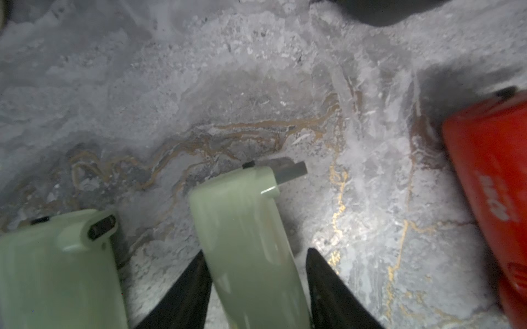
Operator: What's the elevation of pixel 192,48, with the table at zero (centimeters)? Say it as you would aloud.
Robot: Zero centimetres
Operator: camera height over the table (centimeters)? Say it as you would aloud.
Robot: Ten centimetres
